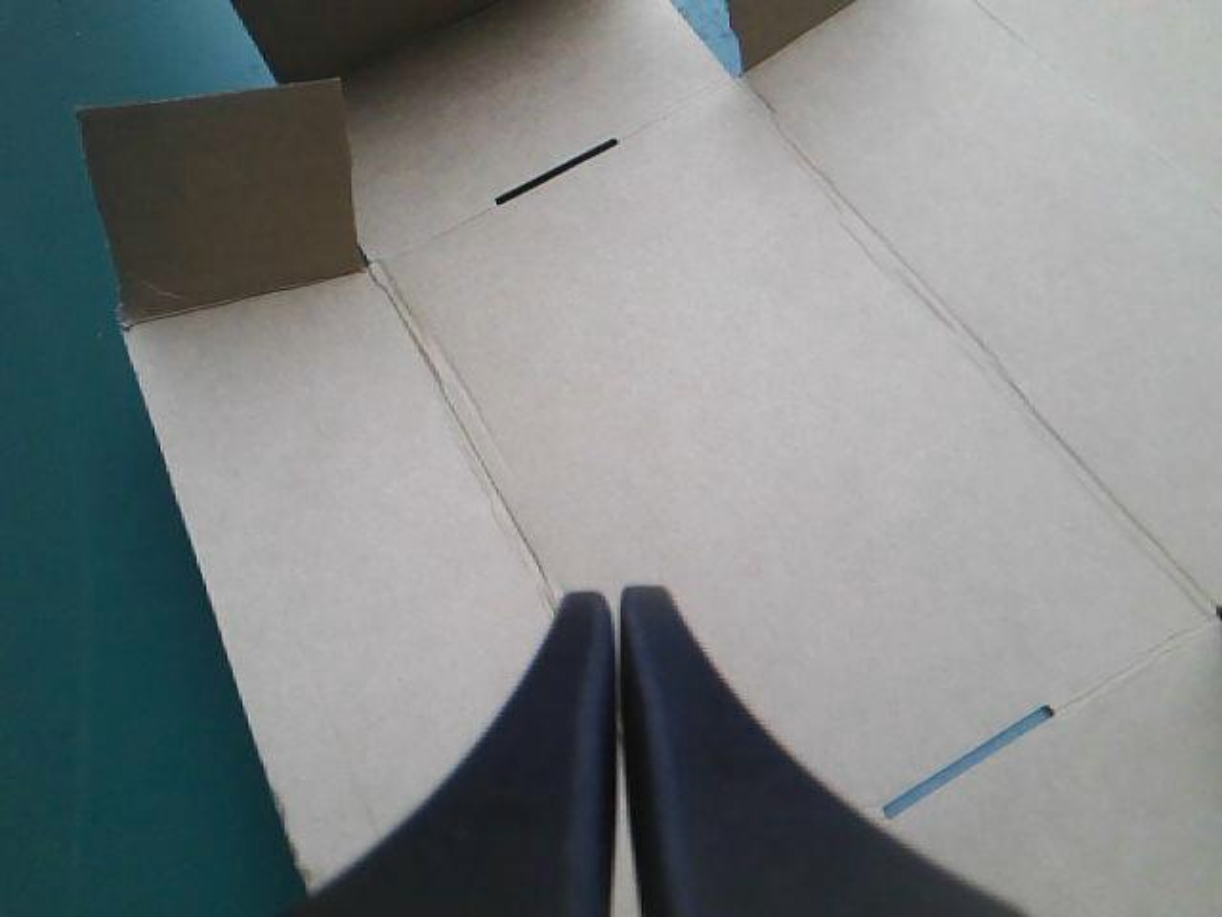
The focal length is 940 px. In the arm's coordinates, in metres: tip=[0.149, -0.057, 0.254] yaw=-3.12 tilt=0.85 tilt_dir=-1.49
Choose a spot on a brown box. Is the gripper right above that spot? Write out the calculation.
Brown box: pixel (762, 384)
Spot straight below the gripper: (664, 803)
Error right in the image ≈ 0.043 m
Error up in the image ≈ 0.136 m
Image right, in the arm's axes = (cos(yaw), sin(yaw)) = (cos(-3.12), sin(-3.12)) = (-1.000, -0.022)
Image up, in the arm's axes = (-sin(yaw), cos(yaw)) = (0.022, -1.000)
Move = error right × image right + error up × image up = 0.043 × (-1.000, -0.022) + 0.136 × (0.022, -1.000) = (-0.040, -0.137) m
Target = tip + move = (0.149, -0.057) + (-0.040, -0.137) = (0.109, -0.194) m
Distance to move = √((-0.040)² + (-0.137)²) = 0.143 m
Lined up (within 0.02 m)? 0.143 ≥ 0.02, so no
